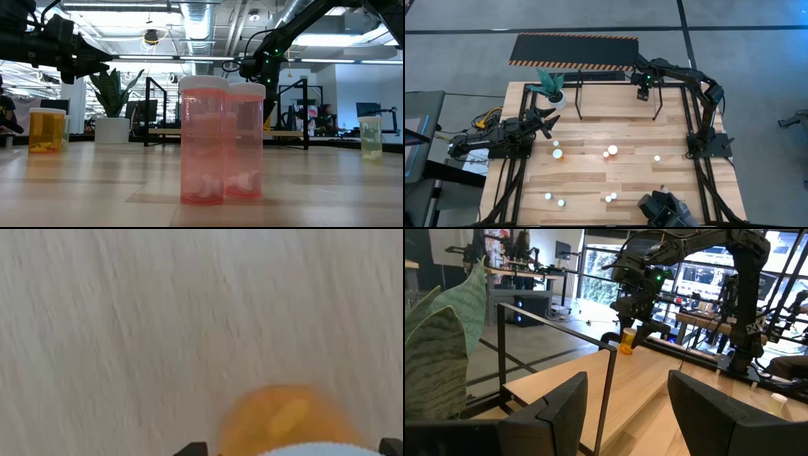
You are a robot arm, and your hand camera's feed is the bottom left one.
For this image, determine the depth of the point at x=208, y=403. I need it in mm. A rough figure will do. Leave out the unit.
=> 133
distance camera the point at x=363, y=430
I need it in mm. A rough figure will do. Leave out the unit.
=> 133
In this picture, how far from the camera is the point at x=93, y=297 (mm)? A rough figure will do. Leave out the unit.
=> 130
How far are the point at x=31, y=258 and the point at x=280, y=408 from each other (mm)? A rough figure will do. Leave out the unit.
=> 80
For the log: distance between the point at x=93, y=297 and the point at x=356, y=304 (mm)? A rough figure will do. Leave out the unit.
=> 75
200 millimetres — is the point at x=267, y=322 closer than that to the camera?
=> yes
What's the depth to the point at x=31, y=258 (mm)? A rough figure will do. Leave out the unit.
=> 130
